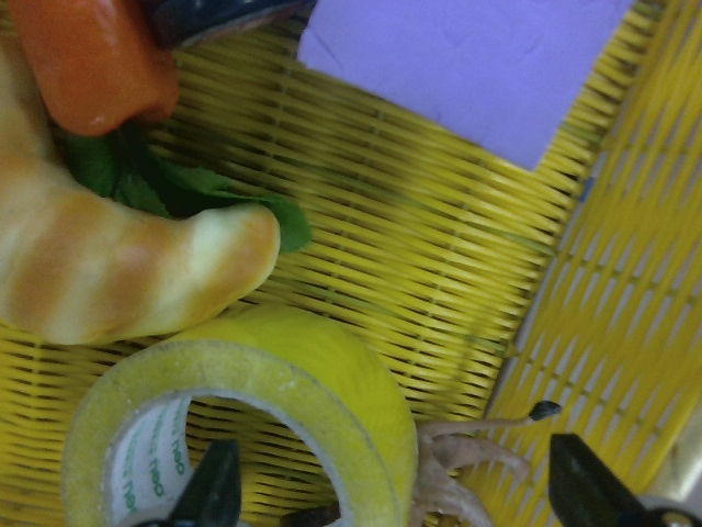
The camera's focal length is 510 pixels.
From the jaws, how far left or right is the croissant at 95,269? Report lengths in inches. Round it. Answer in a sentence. The side offset from the fingertips to the croissant at 95,269 works out to 3 in to the left.
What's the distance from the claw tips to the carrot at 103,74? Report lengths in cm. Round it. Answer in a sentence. The gap between the jaw tips and the carrot at 103,74 is about 14 cm.
